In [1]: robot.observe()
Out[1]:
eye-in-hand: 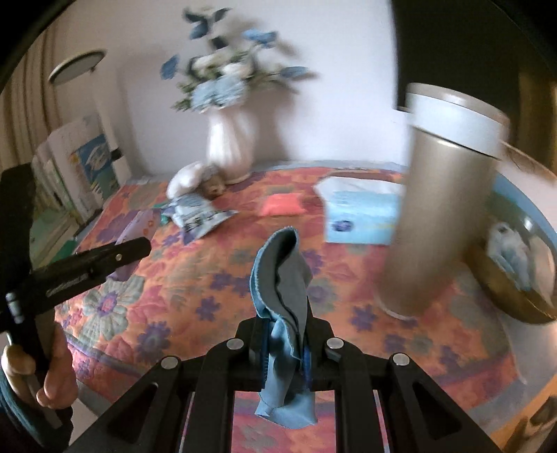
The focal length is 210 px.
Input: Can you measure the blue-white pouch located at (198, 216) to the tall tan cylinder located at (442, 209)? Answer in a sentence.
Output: The real-world distance between the blue-white pouch located at (198, 216) and the tall tan cylinder located at (442, 209) is approximately 27.6 centimeters.
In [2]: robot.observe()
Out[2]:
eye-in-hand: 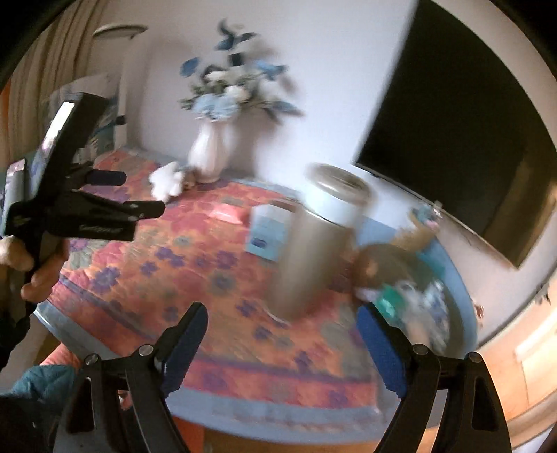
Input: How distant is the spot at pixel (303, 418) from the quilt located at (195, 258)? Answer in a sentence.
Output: The spot at pixel (303, 418) lies at a distance from the quilt located at (195, 258) of about 27.2 centimeters.
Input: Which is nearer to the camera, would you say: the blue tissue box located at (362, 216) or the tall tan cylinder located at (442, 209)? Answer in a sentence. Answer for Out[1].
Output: Between the blue tissue box located at (362, 216) and the tall tan cylinder located at (442, 209), the lens is nearest to the tall tan cylinder.
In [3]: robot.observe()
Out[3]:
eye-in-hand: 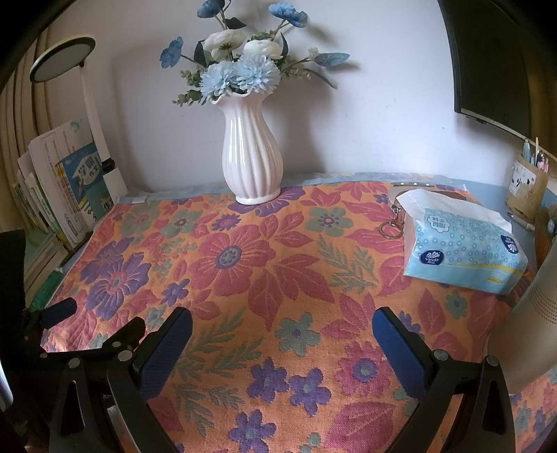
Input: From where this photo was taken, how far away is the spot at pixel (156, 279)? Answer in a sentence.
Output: Seen from the camera, the spot at pixel (156, 279) lies at a depth of 21.6 centimeters.
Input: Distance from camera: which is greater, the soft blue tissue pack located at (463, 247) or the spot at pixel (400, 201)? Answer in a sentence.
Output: Out of the soft blue tissue pack located at (463, 247) and the spot at pixel (400, 201), the one further from the camera is the spot at pixel (400, 201).
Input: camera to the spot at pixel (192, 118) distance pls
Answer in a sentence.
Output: The distance from the camera to the spot at pixel (192, 118) is 34.8 centimeters.
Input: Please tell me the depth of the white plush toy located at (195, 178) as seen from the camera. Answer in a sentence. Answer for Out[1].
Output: The white plush toy located at (195, 178) is at a depth of 31.6 centimeters.
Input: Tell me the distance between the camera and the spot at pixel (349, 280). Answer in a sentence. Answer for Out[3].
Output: The z-distance from the camera to the spot at pixel (349, 280) is 18.5 centimeters.
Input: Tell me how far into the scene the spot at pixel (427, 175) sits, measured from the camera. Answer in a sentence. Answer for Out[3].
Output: From the lens, the spot at pixel (427, 175) is about 35.5 centimeters away.
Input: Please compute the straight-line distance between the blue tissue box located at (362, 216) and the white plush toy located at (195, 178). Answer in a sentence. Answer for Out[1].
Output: distance from the blue tissue box located at (362, 216) to the white plush toy located at (195, 178) is roughly 25.8 centimeters
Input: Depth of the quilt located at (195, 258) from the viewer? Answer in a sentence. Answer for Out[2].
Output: The camera depth at the quilt located at (195, 258) is 31.7 centimeters.
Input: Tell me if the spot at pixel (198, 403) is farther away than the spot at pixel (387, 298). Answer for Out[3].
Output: No.
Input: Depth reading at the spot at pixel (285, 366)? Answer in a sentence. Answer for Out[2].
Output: Relative to the camera, the spot at pixel (285, 366) sits at a depth of 23.1 centimeters.
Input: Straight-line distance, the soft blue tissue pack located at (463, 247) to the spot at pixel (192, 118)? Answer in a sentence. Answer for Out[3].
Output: Measured point to point, the soft blue tissue pack located at (463, 247) and the spot at pixel (192, 118) are 46.8 centimeters apart.
